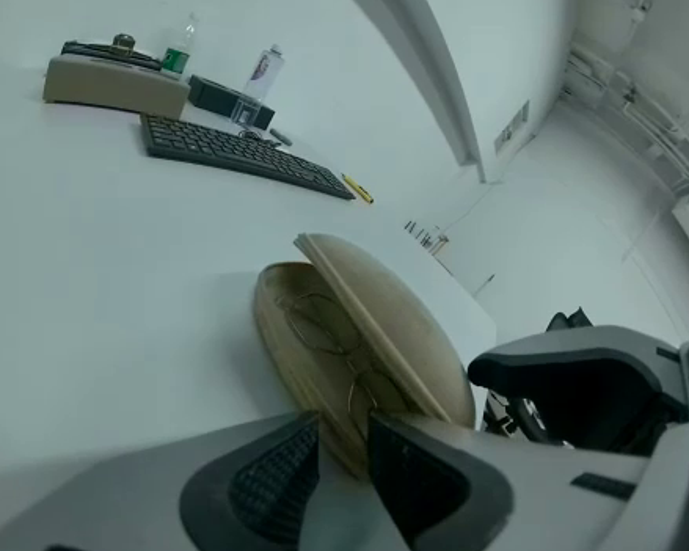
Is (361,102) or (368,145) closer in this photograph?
(361,102)

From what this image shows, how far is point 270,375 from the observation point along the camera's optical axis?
0.420ft

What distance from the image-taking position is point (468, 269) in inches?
108.92

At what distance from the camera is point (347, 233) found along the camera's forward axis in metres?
0.39

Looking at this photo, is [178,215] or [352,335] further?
[178,215]

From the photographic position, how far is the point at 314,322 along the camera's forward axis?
0.15m

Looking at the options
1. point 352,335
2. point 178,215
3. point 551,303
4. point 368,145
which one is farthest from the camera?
point 551,303

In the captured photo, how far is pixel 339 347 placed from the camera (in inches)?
5.76

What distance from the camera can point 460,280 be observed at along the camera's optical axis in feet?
9.26

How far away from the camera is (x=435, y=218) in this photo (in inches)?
101.87

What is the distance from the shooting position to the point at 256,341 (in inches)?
5.49

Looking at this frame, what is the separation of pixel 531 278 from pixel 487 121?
1860mm

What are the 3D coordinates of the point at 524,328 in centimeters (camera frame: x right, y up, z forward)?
(218.6, -61.0, 240.7)

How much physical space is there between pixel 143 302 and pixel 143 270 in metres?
0.03

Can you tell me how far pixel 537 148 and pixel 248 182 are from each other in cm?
333.9

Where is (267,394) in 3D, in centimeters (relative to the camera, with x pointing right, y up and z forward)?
(-4.3, -6.6, 11.8)

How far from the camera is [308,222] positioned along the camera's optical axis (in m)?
0.32

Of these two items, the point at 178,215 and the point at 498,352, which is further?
the point at 178,215

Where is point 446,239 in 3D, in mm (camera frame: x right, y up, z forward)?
(1133, 413, 2515)

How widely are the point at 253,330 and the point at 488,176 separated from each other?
2.96m

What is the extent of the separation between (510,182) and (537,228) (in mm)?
618

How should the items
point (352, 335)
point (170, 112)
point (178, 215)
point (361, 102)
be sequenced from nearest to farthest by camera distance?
point (352, 335)
point (178, 215)
point (170, 112)
point (361, 102)

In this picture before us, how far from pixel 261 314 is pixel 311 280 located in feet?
0.13
